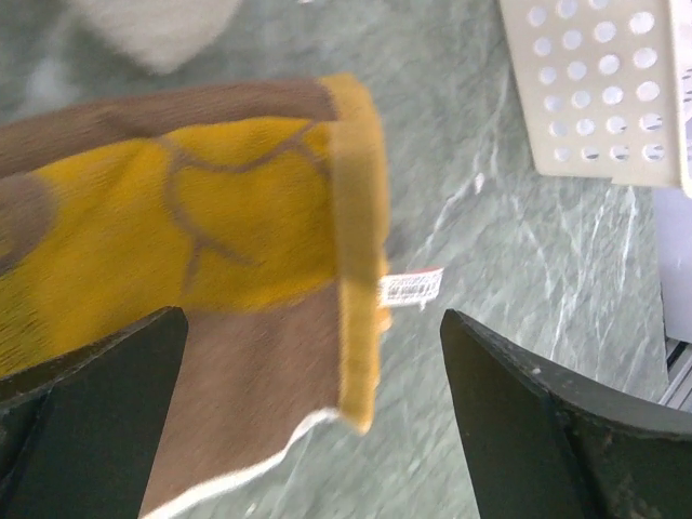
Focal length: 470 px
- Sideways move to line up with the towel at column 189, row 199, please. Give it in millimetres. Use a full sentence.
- The arm's lateral step to align the jaws with the towel at column 189, row 199 is 38 millimeters left.
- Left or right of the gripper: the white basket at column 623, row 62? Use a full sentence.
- The white basket lies to the gripper's right.
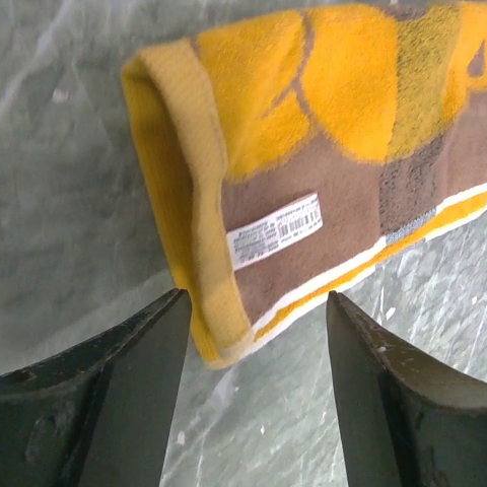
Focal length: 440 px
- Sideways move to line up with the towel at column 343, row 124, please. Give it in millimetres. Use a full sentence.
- The arm's lateral step to align the jaws with the towel at column 343, row 124 is 35 millimeters right.
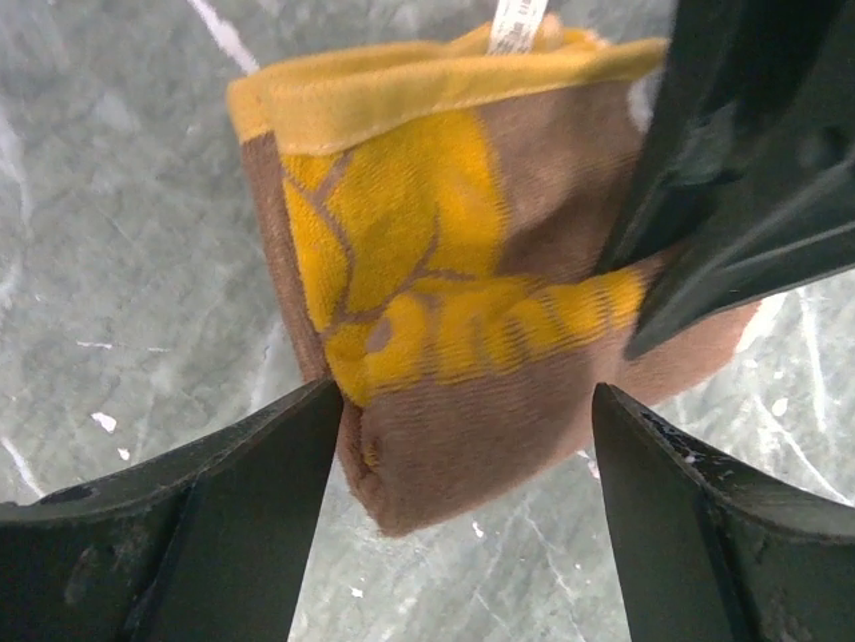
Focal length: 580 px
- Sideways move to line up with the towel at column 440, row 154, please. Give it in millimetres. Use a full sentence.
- The arm's lateral step to align the jaws with the towel is 8 millimeters left.
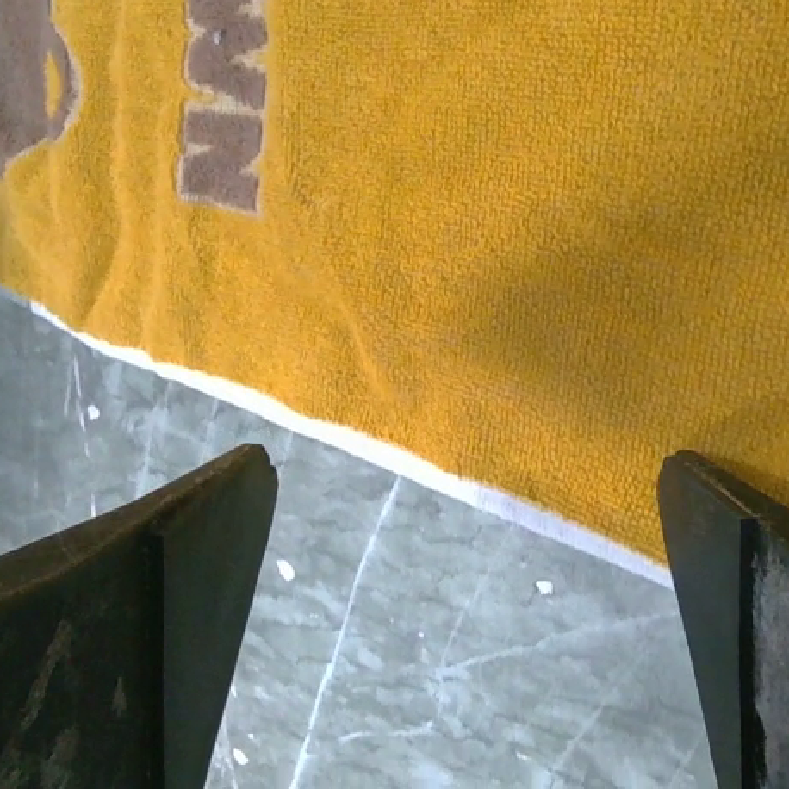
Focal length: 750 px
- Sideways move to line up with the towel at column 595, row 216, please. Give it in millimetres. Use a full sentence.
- The arm's lateral step to align the jaws with the towel is 26 millimeters right.
